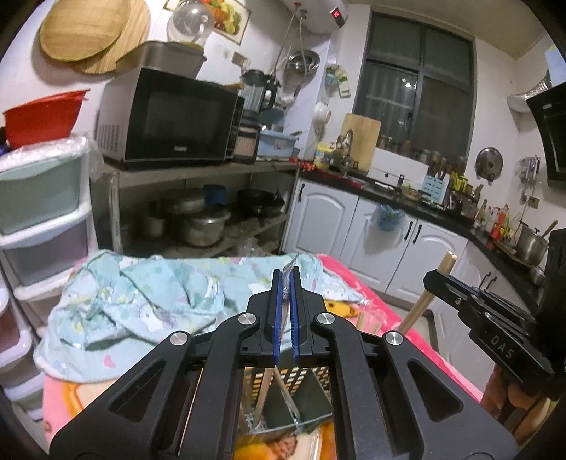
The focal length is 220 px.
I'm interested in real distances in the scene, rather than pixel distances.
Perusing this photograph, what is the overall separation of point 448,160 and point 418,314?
1970 millimetres

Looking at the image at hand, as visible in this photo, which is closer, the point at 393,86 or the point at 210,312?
the point at 210,312

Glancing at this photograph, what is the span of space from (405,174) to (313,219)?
91.9 cm

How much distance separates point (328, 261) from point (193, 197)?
603 mm

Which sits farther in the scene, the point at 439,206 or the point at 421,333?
the point at 439,206

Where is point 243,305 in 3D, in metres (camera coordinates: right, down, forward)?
(-0.075, 0.156, 0.400)

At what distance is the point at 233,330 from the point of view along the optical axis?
71mm

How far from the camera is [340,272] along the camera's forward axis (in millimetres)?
665

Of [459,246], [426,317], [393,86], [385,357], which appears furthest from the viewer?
[393,86]

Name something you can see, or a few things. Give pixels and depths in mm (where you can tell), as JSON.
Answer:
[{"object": "perforated utensil holder", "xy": [307, 375], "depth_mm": 232}, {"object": "crumpled light-blue cloth", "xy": [141, 301], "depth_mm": 335}, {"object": "microwave", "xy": [169, 120], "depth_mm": 507}, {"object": "clear plastic utensil", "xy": [290, 265]}]

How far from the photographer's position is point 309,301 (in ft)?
0.30

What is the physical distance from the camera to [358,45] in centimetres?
143.3

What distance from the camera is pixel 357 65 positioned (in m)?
1.52

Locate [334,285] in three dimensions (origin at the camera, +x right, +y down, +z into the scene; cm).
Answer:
(14.8, 17.0, 59.2)

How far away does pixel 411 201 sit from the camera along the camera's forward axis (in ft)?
4.41

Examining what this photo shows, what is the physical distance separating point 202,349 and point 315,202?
1.42 meters

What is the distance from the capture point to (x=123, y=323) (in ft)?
0.88

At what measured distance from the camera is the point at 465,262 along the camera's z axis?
100.8cm
